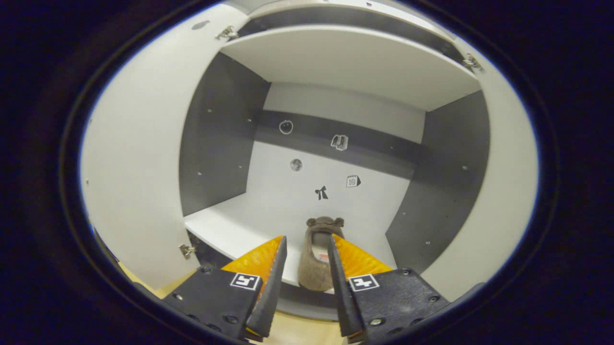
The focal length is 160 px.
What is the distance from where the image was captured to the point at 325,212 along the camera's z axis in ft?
1.432

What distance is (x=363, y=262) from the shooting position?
9.1 centimetres

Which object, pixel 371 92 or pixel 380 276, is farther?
pixel 371 92

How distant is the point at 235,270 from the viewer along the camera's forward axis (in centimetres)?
7.7

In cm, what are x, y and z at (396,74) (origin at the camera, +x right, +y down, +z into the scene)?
(17.5, -22.8, 19.8)

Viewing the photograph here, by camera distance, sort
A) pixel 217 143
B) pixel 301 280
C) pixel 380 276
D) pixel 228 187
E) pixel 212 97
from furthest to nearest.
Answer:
1. pixel 228 187
2. pixel 217 143
3. pixel 212 97
4. pixel 301 280
5. pixel 380 276

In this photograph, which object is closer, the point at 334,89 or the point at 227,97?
the point at 227,97

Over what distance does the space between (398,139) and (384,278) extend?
15.12 inches

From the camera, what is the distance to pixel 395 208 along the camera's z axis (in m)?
0.377

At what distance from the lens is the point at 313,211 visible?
1.463 ft

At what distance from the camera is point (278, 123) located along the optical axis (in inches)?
16.65

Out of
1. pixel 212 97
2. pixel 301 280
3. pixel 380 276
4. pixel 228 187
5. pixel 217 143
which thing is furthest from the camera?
pixel 228 187

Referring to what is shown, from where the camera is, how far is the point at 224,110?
291 millimetres

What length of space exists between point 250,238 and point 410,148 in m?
0.459

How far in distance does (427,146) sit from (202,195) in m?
0.564

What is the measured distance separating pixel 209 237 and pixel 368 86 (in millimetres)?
530

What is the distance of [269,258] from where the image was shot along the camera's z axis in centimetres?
10.1

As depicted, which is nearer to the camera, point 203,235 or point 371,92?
point 203,235

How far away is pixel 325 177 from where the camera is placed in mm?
416

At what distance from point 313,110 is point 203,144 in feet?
0.977

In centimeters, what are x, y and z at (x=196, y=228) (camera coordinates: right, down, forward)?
(-23.9, 12.7, 24.8)

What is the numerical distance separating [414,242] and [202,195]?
1.585 feet

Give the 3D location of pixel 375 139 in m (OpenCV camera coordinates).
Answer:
(0.176, -0.109, 0.360)
